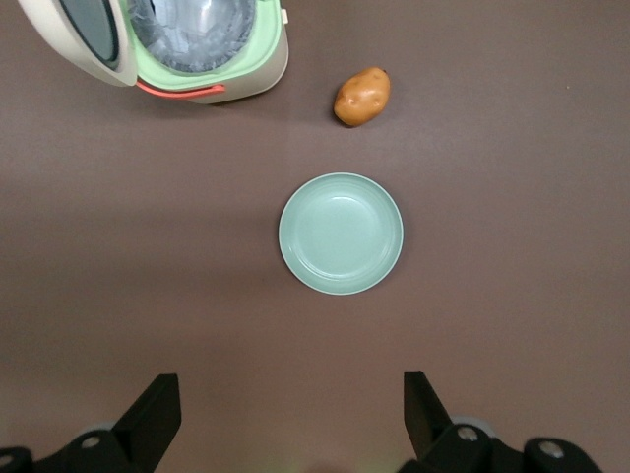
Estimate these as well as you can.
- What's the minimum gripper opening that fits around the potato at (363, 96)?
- Maybe 6.5 centimeters.
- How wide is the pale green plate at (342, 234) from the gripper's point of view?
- 20.0 centimeters wide.
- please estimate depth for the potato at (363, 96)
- I'd say 54.1 centimeters.
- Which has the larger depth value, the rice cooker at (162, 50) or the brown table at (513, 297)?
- The brown table is deeper.
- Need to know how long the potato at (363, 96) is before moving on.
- close to 9.2 centimeters
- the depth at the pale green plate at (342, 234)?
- Roughly 62.3 centimeters from the viewpoint.
